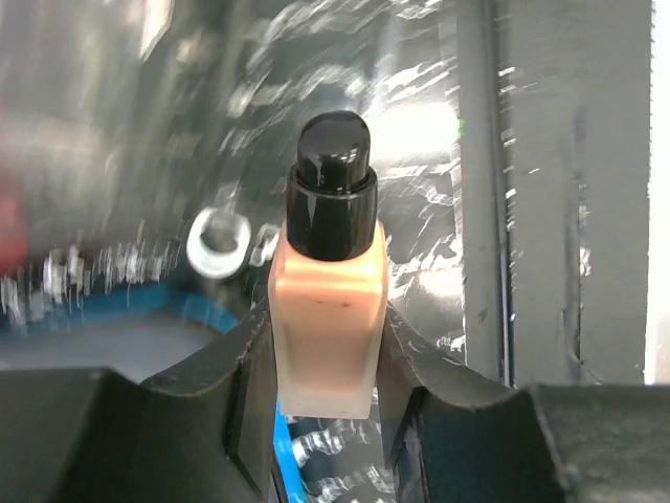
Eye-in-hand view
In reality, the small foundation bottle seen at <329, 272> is 0.031 m wide.
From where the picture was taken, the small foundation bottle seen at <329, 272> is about 0.106 m away.
